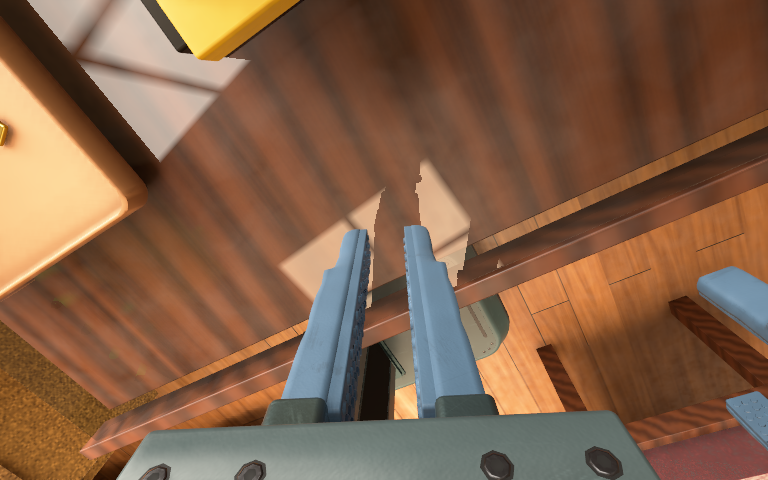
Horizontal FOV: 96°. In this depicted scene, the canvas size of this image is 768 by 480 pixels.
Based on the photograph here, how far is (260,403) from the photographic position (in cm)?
157.7

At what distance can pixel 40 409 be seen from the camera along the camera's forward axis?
97.3cm

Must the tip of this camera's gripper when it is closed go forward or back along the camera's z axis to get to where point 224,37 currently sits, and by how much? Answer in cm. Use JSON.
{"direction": "back", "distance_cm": 4.4}

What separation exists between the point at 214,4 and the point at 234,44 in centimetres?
1.5

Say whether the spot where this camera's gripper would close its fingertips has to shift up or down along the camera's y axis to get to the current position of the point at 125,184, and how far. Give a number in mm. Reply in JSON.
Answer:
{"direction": "up", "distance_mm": 45}

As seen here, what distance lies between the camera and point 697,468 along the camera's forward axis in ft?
2.775

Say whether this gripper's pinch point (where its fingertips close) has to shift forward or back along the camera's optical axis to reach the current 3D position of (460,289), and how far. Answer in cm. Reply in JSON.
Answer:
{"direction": "forward", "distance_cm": 14.6}

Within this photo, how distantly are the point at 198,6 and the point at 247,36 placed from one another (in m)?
0.018

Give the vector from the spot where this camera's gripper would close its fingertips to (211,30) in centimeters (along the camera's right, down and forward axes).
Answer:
(-6.2, -7.6, -4.5)

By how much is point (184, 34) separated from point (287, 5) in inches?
1.50

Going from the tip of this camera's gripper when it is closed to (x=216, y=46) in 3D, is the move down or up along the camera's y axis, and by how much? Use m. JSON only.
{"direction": "up", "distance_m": 0.071}

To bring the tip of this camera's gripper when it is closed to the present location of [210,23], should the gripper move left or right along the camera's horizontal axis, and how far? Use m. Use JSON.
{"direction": "left", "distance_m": 0.062}

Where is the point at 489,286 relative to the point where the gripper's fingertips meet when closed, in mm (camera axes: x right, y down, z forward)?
(93, 40, 142)

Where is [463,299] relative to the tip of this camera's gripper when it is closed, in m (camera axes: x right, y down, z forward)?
(0.071, 0.053, 0.149)

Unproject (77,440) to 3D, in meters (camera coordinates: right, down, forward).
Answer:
(-0.894, 0.585, 1.015)

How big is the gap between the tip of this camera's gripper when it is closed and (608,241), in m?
0.217

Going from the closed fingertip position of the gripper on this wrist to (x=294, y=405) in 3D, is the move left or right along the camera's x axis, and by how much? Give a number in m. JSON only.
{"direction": "left", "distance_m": 0.020}

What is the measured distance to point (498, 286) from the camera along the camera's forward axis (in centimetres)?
30.9

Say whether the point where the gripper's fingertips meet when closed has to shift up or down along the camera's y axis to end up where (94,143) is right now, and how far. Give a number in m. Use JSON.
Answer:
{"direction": "up", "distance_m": 0.074}

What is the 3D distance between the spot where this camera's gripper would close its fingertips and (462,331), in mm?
81
